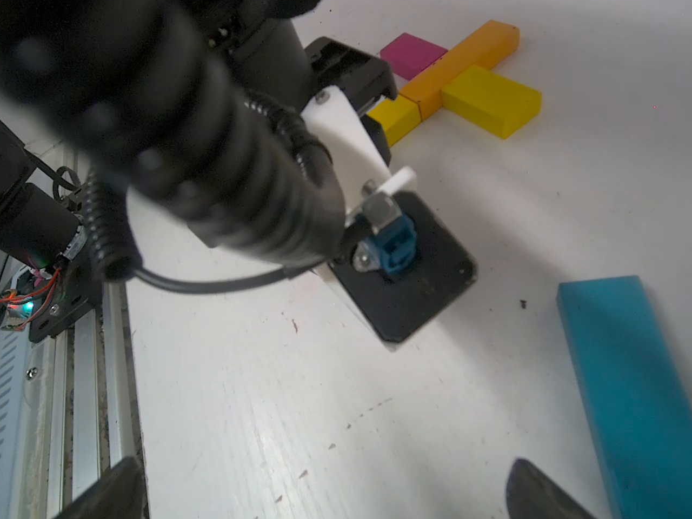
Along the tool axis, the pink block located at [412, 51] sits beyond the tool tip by 29 centimeters.
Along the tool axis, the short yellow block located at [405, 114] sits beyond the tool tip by 23 centimeters.
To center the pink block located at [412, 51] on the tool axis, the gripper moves 8 centimeters to the right and 11 centimeters up.
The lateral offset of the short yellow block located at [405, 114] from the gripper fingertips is 6 centimeters to the right.
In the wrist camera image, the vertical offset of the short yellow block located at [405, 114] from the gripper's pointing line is 6 centimeters up.
